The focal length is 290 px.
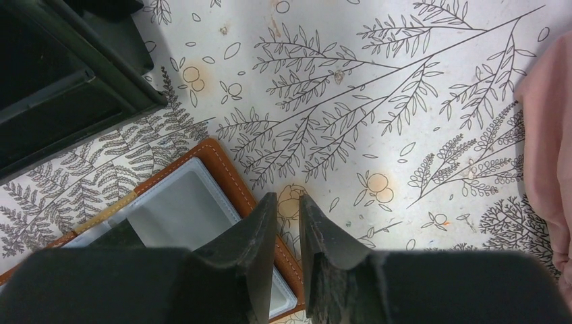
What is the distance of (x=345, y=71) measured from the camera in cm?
14.0

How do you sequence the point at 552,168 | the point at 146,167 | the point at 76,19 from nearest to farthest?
the point at 76,19 → the point at 552,168 → the point at 146,167

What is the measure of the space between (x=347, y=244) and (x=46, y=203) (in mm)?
183

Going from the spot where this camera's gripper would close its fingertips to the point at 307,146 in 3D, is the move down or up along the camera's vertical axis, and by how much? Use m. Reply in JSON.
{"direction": "up", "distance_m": 0.028}

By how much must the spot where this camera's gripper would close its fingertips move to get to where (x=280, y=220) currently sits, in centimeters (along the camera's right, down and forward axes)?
(-0.4, 1.1, 0.7)

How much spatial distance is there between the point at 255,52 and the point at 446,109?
0.096 m

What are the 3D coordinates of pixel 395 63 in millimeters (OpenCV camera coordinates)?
(50, -48, 137)

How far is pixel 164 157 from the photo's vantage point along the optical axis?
0.519 ft

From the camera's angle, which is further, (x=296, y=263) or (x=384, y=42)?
(x=296, y=263)

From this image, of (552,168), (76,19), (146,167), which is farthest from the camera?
(146,167)

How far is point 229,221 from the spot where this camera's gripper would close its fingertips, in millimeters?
34

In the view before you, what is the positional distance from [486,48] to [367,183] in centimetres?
8.2

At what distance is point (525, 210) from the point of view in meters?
0.141

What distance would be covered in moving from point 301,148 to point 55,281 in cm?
12.3

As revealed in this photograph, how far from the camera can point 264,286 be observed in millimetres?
103

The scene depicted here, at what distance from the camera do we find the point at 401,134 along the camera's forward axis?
14.2 cm

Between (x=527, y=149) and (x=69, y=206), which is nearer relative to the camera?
(x=527, y=149)

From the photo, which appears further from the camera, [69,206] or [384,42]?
[69,206]

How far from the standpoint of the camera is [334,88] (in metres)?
0.142

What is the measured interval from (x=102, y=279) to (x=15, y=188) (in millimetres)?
200

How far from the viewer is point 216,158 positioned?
154 mm

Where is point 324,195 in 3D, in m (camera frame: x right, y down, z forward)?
(0.018, 0.016, 0.151)

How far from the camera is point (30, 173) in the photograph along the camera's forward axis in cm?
16.9

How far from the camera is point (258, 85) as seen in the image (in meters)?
0.146

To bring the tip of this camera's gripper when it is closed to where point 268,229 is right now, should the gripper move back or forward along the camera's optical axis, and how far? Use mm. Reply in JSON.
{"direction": "back", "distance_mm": 36}

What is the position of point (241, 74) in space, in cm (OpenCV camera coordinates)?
(-2.4, -4.5, 14.6)

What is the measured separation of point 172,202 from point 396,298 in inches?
5.86
